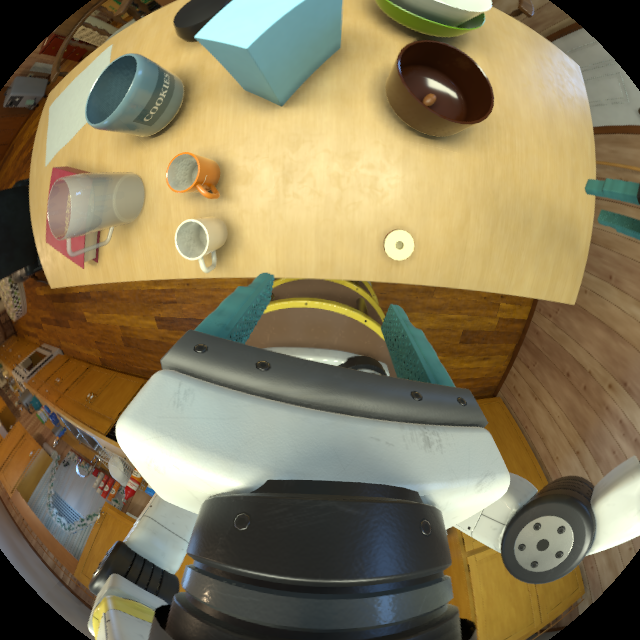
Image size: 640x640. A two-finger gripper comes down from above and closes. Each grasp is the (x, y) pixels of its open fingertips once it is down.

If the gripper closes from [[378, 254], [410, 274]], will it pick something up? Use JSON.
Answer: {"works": false, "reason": "slips"}

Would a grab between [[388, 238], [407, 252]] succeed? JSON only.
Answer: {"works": false, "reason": "too_narrow"}

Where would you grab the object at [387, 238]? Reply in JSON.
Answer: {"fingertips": [[382, 230], [413, 258]]}

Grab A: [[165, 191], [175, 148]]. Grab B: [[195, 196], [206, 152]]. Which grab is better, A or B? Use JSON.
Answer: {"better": "B", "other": "slips"}

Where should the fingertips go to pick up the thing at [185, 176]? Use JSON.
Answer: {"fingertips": [[190, 197], [203, 152]]}

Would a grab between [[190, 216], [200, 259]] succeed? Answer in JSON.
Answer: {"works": true}

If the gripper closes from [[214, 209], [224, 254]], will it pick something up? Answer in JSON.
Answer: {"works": false, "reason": "slips"}

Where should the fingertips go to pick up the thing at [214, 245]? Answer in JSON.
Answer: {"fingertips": [[194, 215], [205, 258]]}

